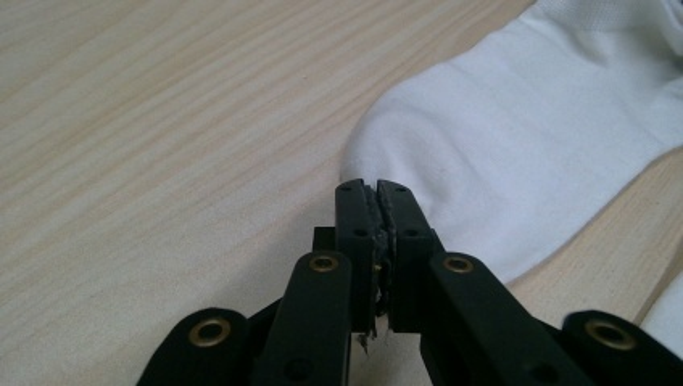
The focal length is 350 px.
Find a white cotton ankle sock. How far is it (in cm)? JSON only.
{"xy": [517, 132], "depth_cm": 12.5}
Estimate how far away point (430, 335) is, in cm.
7.1
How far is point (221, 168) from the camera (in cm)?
12.1
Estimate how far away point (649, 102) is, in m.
0.146
